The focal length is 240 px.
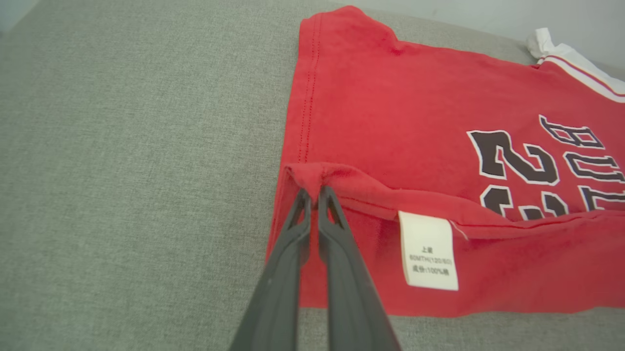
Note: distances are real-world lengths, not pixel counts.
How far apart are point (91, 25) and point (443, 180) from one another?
332mm

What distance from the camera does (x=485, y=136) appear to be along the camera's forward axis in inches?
7.26

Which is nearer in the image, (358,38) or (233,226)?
(233,226)

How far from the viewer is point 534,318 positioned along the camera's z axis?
14.0cm

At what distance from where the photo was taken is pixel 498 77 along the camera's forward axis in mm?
224

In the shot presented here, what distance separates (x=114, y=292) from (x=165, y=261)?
0.103ft

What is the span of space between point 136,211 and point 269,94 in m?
0.120

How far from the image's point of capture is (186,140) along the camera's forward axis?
16.3 cm

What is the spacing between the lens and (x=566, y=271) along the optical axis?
0.144 m

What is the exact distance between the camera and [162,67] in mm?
189

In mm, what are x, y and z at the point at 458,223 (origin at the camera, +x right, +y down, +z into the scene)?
(75, 28, 120)

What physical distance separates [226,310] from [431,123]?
19.0cm

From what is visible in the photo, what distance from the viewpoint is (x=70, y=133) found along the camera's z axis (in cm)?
16.1

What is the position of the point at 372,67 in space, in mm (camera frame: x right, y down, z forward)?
(53, -87, 204)

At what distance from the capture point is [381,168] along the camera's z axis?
16.4cm

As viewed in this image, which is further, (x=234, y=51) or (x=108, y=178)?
(x=234, y=51)

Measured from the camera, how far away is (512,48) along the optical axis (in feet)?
0.863

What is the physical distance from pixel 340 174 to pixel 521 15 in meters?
0.521

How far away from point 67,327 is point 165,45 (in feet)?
0.685

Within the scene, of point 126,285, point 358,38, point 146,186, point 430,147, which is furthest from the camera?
point 358,38

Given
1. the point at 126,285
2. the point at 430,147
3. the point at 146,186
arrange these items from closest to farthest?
the point at 126,285, the point at 146,186, the point at 430,147

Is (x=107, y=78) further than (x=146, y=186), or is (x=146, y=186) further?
(x=107, y=78)

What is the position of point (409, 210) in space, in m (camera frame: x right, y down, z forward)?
(0.049, 0.021, 0.119)
